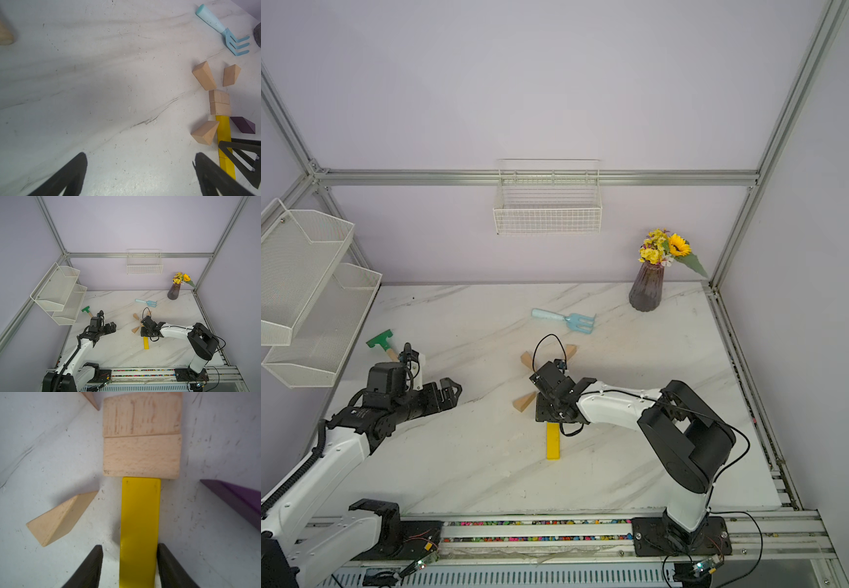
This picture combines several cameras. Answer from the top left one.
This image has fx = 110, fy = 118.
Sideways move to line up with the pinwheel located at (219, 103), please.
Roughly 7.7 inches right for the pinwheel located at (219, 103).

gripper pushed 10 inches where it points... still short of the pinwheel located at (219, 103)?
no

